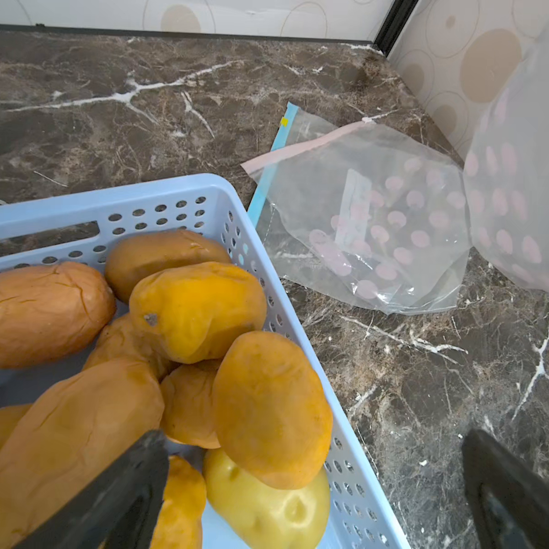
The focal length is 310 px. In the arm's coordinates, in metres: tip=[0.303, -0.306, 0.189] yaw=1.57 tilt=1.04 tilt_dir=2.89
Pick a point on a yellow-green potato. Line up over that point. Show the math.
Yellow-green potato: pixel (277, 519)
Spot straight below the gripper: (260, 453)
Gap right in the image ≈ 0.026 m
Gap up in the image ≈ -0.033 m
Image right, in the arm's axes = (cos(yaw), sin(yaw)) = (cos(1.57), sin(1.57)) = (0.001, 1.000)
Image up, in the arm's axes = (-sin(yaw), cos(yaw)) = (-1.000, 0.001)
Move = gap right × image right + gap up × image up = 0.026 × (0.001, 1.000) + (-0.033) × (-1.000, 0.001) = (0.033, 0.026) m
New position = tip + move = (0.303, -0.306) + (0.033, 0.026) = (0.336, -0.280) m
Distance to move = √(0.033² + 0.026²) = 0.042 m
Lined up already (within 0.02 m)? 0.042 ≥ 0.02, so no
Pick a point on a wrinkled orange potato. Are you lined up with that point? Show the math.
Wrinkled orange potato: pixel (27, 315)
Spot straight below the gripper: (260, 453)
Gap right in the image ≈ -0.133 m
Gap up in the image ≈ 0.066 m
Image right, in the arm's axes = (cos(yaw), sin(yaw)) = (cos(1.57), sin(1.57)) = (0.001, 1.000)
Image up, in the arm's axes = (-sin(yaw), cos(yaw)) = (-1.000, 0.001)
Move = gap right × image right + gap up × image up = -0.133 × (0.001, 1.000) + 0.066 × (-1.000, 0.001) = (-0.066, -0.133) m
New position = tip + move = (0.303, -0.306) + (-0.066, -0.133) = (0.237, -0.439) m
Distance to move = √((-0.066)² + (-0.133)²) = 0.148 m
Lined up (within 0.02 m)? 0.148 ≥ 0.02, so no
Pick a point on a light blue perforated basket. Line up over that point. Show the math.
Light blue perforated basket: pixel (142, 204)
Spot straight below the gripper: (260, 453)
Gap right in the image ≈ -0.090 m
Gap up in the image ≈ 0.142 m
Image right, in the arm's axes = (cos(yaw), sin(yaw)) = (cos(1.57), sin(1.57)) = (0.001, 1.000)
Image up, in the arm's axes = (-sin(yaw), cos(yaw)) = (-1.000, 0.001)
Move = gap right × image right + gap up × image up = -0.090 × (0.001, 1.000) + 0.142 × (-1.000, 0.001) = (-0.142, -0.090) m
New position = tip + move = (0.303, -0.306) + (-0.142, -0.090) = (0.161, -0.396) m
Distance to move = √((-0.142)² + (-0.090)²) = 0.168 m
Lined up already (within 0.02 m)? 0.168 ≥ 0.02, so no
